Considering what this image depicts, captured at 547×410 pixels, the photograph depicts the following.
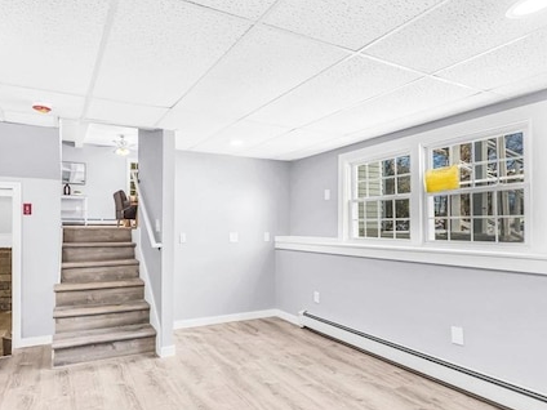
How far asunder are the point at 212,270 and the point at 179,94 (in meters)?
2.68

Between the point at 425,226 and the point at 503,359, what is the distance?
1251mm

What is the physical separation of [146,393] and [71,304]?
1450 millimetres

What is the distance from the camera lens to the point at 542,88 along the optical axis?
287 centimetres

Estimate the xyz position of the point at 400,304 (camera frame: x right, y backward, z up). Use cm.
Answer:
(120, -364, -99)

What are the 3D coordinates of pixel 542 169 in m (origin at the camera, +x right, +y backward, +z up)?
(1.88, -2.87, 0.25)

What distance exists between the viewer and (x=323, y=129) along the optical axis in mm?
3719

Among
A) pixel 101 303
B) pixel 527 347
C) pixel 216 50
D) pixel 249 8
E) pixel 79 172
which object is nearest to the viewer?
pixel 249 8

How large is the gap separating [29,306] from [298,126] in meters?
3.44

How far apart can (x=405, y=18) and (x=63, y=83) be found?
7.06 ft

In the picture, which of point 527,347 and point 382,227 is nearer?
point 527,347

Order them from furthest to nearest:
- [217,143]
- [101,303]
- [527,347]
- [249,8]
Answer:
[217,143], [101,303], [527,347], [249,8]

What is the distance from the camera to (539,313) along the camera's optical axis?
2761 millimetres

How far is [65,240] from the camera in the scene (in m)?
3.96

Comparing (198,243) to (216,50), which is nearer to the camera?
(216,50)

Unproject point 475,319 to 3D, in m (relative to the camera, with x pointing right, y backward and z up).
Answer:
(1.58, -3.09, -0.93)

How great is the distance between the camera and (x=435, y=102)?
10.1 ft

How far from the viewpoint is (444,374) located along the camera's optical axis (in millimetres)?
3190

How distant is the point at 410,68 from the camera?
241 centimetres

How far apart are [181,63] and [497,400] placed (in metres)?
3.30

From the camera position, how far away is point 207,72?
2.27m

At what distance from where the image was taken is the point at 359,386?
9.91 ft

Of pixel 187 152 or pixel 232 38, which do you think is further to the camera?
pixel 187 152
